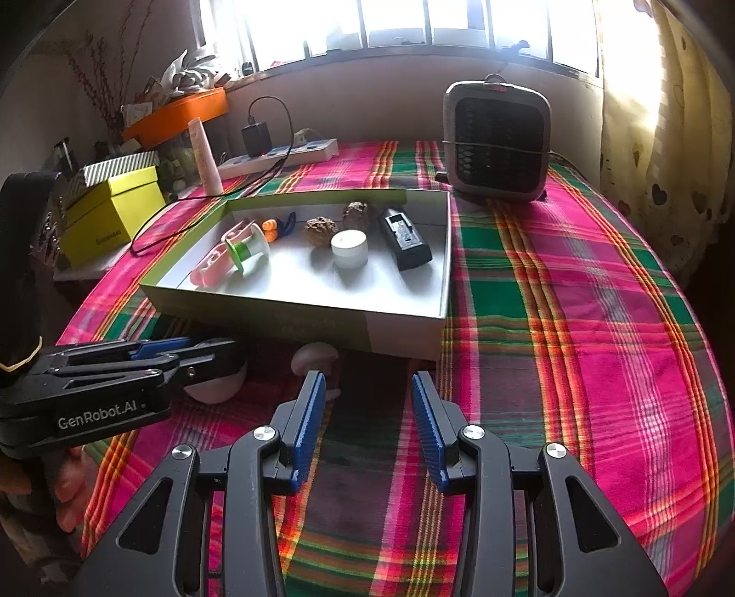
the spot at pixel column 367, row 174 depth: 363 mm
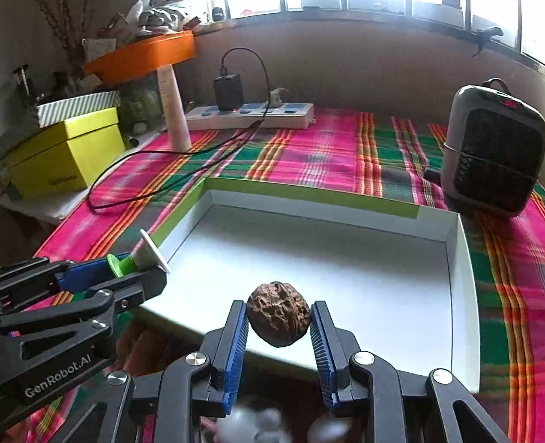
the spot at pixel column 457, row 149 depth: 210 mm
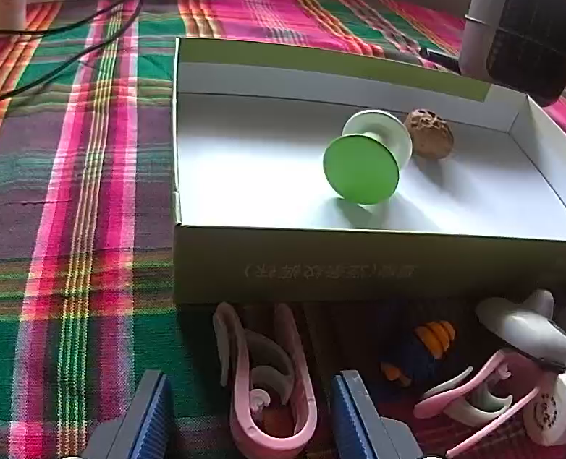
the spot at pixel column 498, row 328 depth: 142 mm
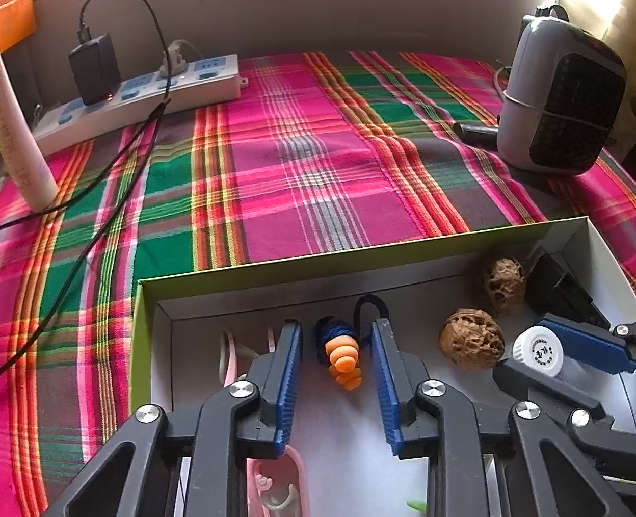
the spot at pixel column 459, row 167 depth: 211 mm
